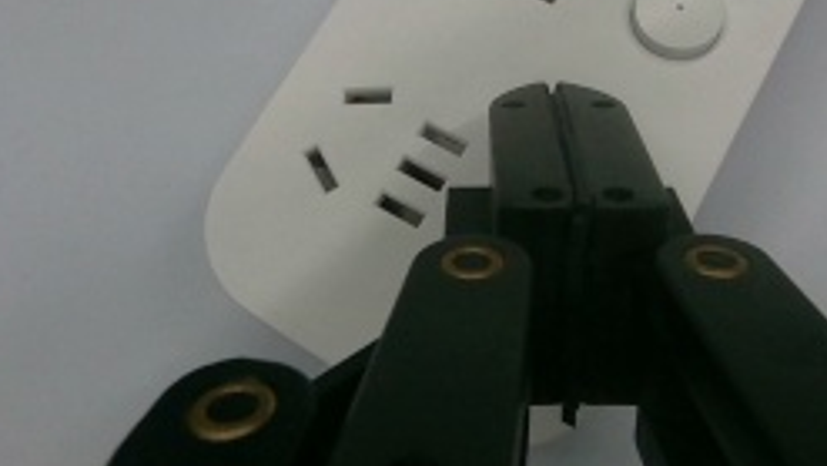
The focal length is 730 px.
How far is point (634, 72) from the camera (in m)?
0.114
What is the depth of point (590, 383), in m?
0.088
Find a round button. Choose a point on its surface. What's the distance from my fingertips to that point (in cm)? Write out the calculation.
Where the fingertips would meet: at (570, 201), depth ≈ 11.2 cm
Round button: at (678, 18), depth ≈ 11.4 cm
Ahead = object depth − fingertip depth = 11.4 − 11.2 = 0.2 cm
Right of the fingertips ≈ 1.7 cm
Down from the fingertips ≈ -2.8 cm
Straight-line distance = √(ahead² + right² + down²) = √(0.2² + 1.7² + (-2.8)²) = 3.3 cm
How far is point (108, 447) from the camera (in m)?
0.134
